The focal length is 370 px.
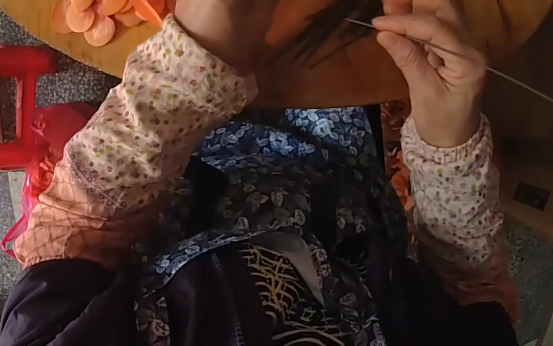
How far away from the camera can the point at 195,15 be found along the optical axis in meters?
0.21

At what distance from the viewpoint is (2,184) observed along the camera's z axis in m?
1.01

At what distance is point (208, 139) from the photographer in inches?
18.25

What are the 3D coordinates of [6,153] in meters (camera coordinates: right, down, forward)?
(-0.672, -0.034, 0.741)

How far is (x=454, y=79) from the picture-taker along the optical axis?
0.22 m

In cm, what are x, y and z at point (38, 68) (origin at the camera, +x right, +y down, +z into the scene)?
(-68.0, -29.8, 86.4)

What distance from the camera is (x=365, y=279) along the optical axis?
0.854 feet

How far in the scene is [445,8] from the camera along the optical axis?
216 millimetres

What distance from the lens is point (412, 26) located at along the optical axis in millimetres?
214

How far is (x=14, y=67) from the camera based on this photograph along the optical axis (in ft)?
2.46

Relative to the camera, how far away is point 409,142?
287mm
